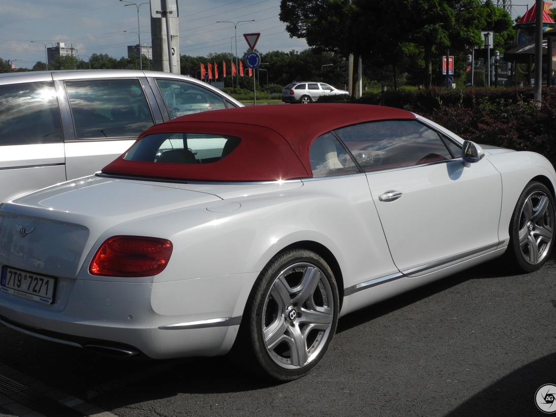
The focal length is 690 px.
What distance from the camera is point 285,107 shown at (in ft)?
15.1

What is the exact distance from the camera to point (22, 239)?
3491mm

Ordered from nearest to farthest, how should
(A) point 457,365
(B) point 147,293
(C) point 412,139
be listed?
(B) point 147,293, (A) point 457,365, (C) point 412,139

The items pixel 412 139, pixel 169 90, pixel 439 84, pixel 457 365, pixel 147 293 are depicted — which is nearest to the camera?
pixel 147 293

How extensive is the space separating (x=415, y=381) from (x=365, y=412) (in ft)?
1.47

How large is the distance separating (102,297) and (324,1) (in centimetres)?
4435

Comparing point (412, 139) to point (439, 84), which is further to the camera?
point (439, 84)

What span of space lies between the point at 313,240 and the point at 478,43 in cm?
2911

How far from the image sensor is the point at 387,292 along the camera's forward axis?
4.22 m

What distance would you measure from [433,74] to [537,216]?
40097mm

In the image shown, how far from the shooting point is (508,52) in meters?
23.5

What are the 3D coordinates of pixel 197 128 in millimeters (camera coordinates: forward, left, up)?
(4298, 500, 499)

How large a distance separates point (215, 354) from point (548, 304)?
259 centimetres

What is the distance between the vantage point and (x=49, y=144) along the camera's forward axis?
19.2ft

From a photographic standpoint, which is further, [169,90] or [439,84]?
[439,84]

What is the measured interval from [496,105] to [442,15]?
2105 cm

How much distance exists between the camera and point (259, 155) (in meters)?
3.90

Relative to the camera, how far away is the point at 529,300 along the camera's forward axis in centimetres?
485

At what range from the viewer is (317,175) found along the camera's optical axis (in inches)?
156

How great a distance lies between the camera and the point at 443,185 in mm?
4553

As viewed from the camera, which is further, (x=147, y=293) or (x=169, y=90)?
(x=169, y=90)

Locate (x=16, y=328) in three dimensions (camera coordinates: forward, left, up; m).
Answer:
(3.53, 1.34, -0.61)

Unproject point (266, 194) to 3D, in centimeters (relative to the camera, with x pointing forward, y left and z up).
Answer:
(370, 6, 8)
